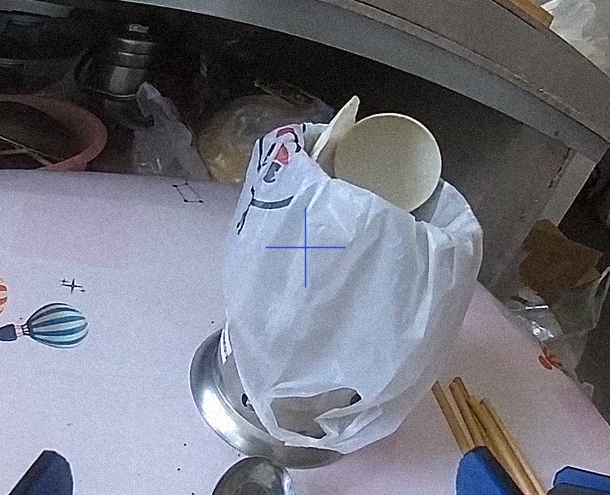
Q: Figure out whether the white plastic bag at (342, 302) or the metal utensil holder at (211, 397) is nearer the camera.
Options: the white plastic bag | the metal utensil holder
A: the white plastic bag
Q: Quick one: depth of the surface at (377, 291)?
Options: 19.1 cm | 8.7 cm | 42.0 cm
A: 19.1 cm
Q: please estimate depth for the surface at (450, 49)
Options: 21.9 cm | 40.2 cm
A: 40.2 cm
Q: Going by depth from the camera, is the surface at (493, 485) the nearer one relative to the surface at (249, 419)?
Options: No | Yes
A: Yes
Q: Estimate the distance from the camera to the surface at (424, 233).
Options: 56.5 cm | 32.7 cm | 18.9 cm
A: 18.9 cm
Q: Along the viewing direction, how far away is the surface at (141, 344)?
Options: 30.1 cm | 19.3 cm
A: 30.1 cm
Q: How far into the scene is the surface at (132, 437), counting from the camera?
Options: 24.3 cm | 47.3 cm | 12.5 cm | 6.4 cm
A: 24.3 cm
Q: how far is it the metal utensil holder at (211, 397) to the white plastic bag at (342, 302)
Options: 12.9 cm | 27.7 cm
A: 12.9 cm
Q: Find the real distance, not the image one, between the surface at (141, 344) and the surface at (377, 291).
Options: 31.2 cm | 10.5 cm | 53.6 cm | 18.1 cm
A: 18.1 cm
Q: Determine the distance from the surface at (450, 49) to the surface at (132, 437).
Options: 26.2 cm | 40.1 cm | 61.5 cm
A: 40.1 cm
